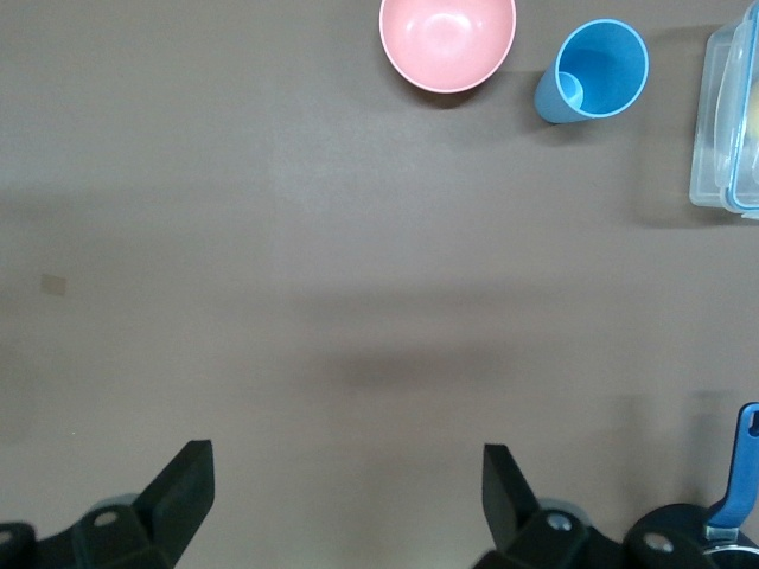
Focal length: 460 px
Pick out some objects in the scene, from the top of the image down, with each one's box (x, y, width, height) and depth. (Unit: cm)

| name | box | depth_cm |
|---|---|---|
| pink bowl | [380, 0, 136, 92] | 49.1 |
| clear plastic container | [690, 0, 69, 218] | 45.5 |
| blue plastic cup | [535, 19, 114, 104] | 46.0 |

